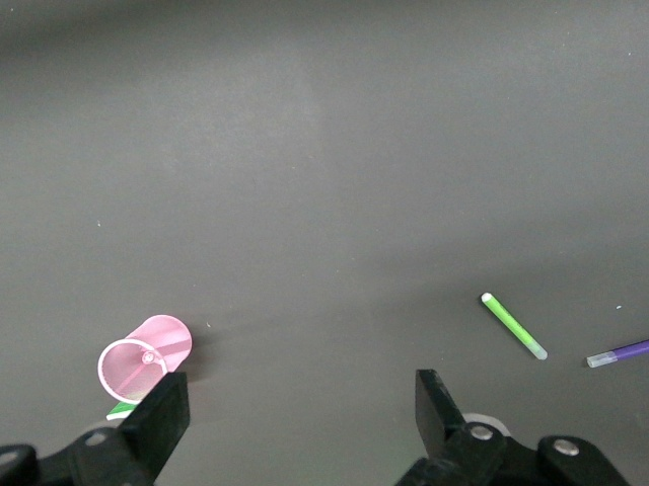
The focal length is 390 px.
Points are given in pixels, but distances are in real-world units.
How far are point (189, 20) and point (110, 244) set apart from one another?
32.3 cm

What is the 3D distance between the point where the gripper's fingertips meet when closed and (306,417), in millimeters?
486

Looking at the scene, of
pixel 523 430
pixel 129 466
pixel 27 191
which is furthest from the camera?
pixel 523 430

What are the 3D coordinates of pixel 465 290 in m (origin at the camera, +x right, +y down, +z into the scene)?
(0.197, 0.061, 0.559)

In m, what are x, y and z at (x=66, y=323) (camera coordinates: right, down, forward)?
(-0.394, 0.115, 0.588)

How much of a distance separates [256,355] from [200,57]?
1.388 ft

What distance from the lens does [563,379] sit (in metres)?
0.58

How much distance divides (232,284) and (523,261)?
414mm

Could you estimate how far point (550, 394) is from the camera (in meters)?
0.59

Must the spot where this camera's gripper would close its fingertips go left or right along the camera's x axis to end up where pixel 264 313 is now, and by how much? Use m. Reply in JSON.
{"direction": "left", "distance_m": 0.082}

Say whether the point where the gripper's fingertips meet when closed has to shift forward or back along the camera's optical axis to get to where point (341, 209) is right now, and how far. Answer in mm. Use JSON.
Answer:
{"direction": "forward", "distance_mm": 378}

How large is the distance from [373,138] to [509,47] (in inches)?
8.03

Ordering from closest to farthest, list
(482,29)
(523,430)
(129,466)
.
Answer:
(129,466) → (482,29) → (523,430)

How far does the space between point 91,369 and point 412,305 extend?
1.634 feet

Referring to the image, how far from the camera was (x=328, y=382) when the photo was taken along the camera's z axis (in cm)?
59.3

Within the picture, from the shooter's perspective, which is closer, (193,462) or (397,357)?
(397,357)

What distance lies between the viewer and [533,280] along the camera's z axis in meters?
0.55

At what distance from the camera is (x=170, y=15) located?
500mm

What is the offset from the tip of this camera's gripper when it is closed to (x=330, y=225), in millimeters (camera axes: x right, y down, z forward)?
(14, -93, 382)

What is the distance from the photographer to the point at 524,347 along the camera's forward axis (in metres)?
0.57

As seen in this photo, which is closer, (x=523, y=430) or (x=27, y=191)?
(x=27, y=191)

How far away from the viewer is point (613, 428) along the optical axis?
0.59 metres

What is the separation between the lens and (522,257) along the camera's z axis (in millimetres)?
547

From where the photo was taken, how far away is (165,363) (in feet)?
1.61

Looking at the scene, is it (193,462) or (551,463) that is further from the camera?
(193,462)

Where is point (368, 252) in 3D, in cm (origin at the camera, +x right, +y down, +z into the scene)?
(5.7, 0.7, 55.3)

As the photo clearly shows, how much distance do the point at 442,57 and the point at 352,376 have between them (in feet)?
1.51
